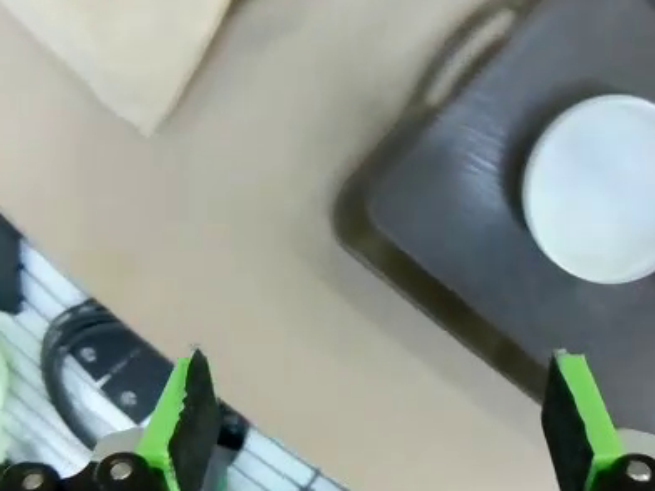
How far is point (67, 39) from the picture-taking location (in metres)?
0.377

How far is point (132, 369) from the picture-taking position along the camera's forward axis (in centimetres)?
59.9

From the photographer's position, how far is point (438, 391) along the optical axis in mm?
437

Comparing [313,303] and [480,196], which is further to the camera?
[313,303]

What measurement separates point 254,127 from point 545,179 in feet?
0.624

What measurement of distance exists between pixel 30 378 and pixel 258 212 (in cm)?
40.8

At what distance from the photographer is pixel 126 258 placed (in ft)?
1.400

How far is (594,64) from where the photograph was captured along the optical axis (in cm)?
36.1

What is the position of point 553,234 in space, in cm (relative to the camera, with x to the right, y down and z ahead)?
(13.6, -0.6, 34.7)

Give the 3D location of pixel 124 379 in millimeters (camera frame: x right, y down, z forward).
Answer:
(-214, 142, 603)

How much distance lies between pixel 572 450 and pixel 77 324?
573 millimetres

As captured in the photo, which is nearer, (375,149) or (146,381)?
(375,149)

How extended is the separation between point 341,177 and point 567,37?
17.8cm

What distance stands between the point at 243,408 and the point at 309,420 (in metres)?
0.052

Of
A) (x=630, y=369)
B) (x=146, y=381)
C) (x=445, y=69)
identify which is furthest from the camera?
(x=146, y=381)

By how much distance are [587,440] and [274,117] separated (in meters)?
0.325

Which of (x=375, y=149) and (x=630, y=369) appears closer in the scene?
(x=375, y=149)

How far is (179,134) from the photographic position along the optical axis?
0.400 metres

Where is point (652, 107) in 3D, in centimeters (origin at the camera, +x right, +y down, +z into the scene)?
(18.9, -7.9, 31.2)

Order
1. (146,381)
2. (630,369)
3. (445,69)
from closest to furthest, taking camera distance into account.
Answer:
(445,69), (630,369), (146,381)

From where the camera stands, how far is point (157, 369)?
1.954ft

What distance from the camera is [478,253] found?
40.2 cm

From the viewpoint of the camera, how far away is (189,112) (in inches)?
15.57
